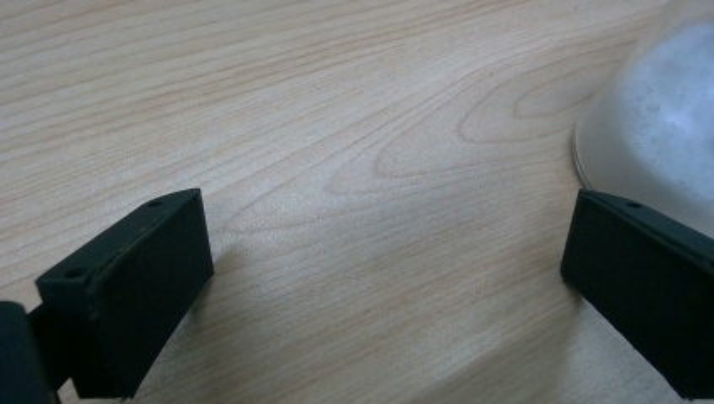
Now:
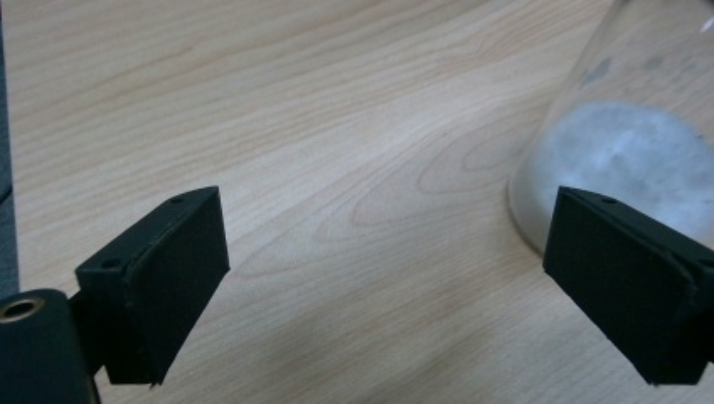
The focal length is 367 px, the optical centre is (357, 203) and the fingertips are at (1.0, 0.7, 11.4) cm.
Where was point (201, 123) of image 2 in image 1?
[191, 48]
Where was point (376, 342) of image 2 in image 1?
[404, 323]
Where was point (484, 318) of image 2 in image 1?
[546, 299]
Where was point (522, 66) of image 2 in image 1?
[585, 2]
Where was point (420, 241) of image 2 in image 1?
[461, 199]
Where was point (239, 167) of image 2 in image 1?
[236, 100]
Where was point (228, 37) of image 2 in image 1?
out of view
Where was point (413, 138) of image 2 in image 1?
[452, 77]
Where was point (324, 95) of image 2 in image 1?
[342, 23]
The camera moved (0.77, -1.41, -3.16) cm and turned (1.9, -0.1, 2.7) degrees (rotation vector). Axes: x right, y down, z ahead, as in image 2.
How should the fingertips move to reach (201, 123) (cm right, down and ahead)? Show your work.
Match in image 1: (191, 48)
Lens distortion: small
With the camera's turn undone = (191, 48) rotated by (-1.9, 0.1, -2.7) degrees = (187, 70)
Shift in y = 70 − 123 = -53 px
Pixels from centre = 70 − 203 = -133 px
Depth = (focal length × move down − pixels from centre × move ahead) ÷ shift = (367 × (-1.41) − (-133) × (-3.16)) ÷ (-53) = (-517.47 − 420.28) ÷ (-53) = -937.75 ÷ (-53) = 17.7 cm
Right of the camera = (x − centre x) × depth ÷ focal length = (201 − 357) × 17.7 ÷ 367 = -7.5 cm
Down from the camera = (y − centre y) × depth ÷ focal length = (123 − 203) × 17.7 ÷ 367 = -3.9 cm
Offset = (right, down, depth) − fingertips = (-7.5, -3.9, 17.7) − (1.0, 0.7, 11.4) = (-8.5, -4.6, 6.3) cm
Would the fingertips close on that exact spot? no
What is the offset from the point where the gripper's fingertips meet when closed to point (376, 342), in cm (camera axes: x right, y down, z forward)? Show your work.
Match in image 1: (404, 323)
Lens distortion: small
With the camera's turn undone = (404, 323) rotated by (-1.9, 0.1, -2.7) degrees = (411, 334)
Shift in x = 411 − 376 = 35 px
Pixels from centre = 411 − 357 = 54 px
Depth = (focal length × move right − pixels from centre × move ahead) ÷ shift = (367 × 0.77 − 54 × (-3.16)) ÷ 35 = (282.59 − (-170.64)) ÷ 35 = 453.23 ÷ 35 = 12.9 cm
Right of the camera = (x − centre x) × depth ÷ focal length = (376 − 357) × 12.9 ÷ 367 = 0.7 cm
Down from the camera = (y − centre y) × depth ÷ focal length = (342 − 203) × 12.9 ÷ 367 = 4.9 cm
Offset = (right, down, depth) − fingertips = (0.7, 4.9, 12.9) − (1.0, 0.7, 11.4) = (-0.3, 4.2, 1.5) cm
Would the fingertips close on that exact spot? no
